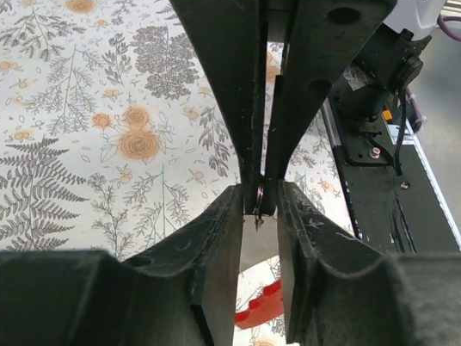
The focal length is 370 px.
Q: how far are the fingertips from the red strap @ (266, 303), in meters? Tell me briefly.
The red strap @ (266, 303) is 0.122 m away.
